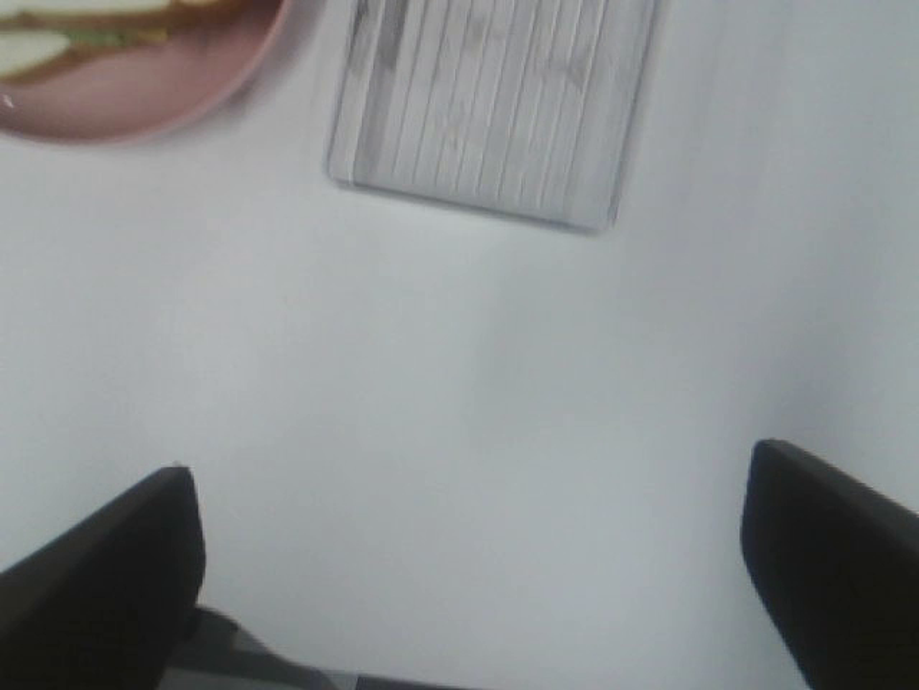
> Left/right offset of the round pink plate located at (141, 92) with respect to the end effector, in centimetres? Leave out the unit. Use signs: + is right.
-14.6
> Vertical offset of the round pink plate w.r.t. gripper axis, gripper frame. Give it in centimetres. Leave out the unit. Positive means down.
-5.0
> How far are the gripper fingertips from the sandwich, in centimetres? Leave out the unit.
31.9
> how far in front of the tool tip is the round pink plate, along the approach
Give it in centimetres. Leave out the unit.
26.4
